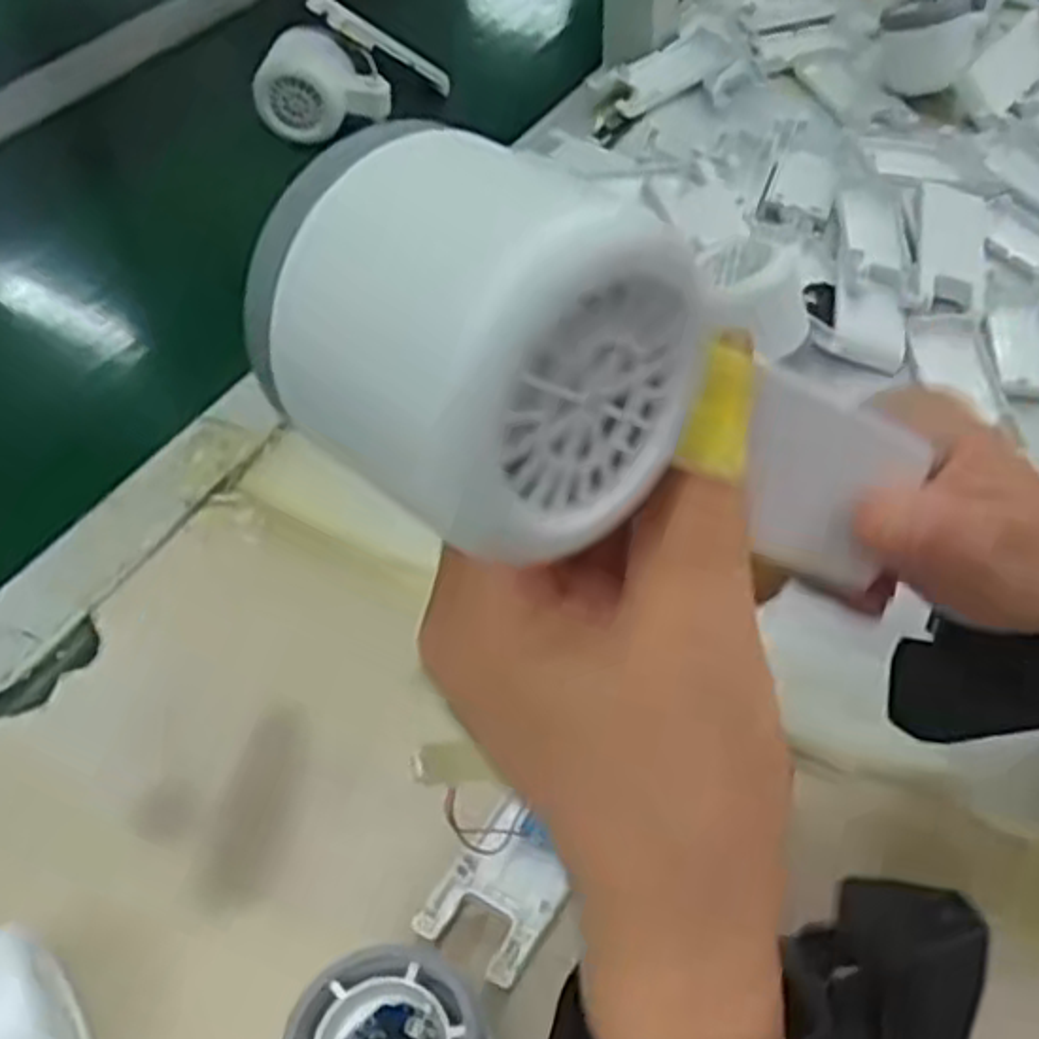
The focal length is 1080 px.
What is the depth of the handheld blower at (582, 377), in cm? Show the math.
Edges: (294, 177), (857, 594)
True size ≈ 13.0 cm
Size in pixels = √((857 - 294)² + (594 - 177)²) = 701 px
Depth = focal length × true size / size in pixels = 1080 × 13.0 / 701 = 20.0 cm
